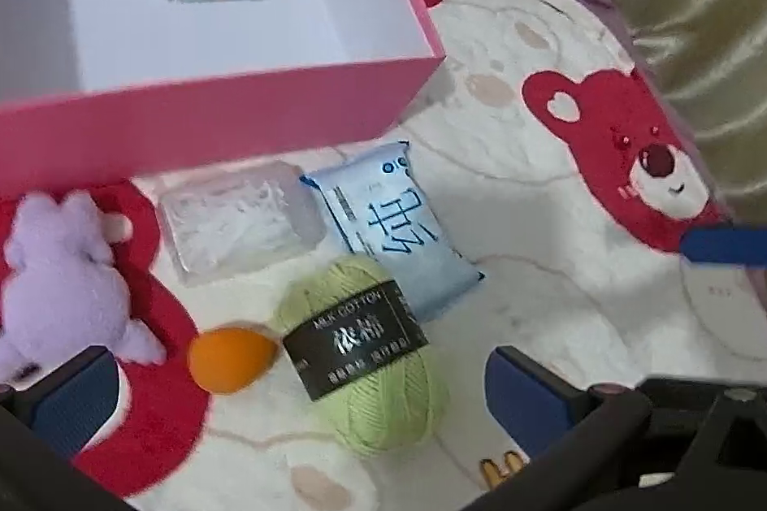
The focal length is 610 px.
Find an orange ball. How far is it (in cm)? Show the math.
Position in the image: (230, 358)
Opposite edges: (189, 369), (279, 347)
Apparent span = sqrt((279 - 189)**2 + (369 - 347)**2) = 93 px
Physical span ~ 5.6 cm
Depth = focal length * physical span / apparent span = 610 * 5.6 / 93 = 36.7 cm
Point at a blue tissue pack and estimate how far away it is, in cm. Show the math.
Position in the image: (392, 226)
Opposite edges: (351, 157), (440, 312)
Apparent span = sqrt((440 - 351)**2 + (312 - 157)**2) = 179 px
Physical span ~ 12.4 cm
Depth = focal length * physical span / apparent span = 610 * 12.4 / 179 = 42.3 cm
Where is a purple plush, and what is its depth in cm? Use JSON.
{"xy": [65, 280], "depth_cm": 32.5}
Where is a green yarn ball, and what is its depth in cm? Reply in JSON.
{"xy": [362, 352], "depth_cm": 32.2}
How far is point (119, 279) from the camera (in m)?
0.344
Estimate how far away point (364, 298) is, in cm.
33.1
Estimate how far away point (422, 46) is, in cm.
38.0
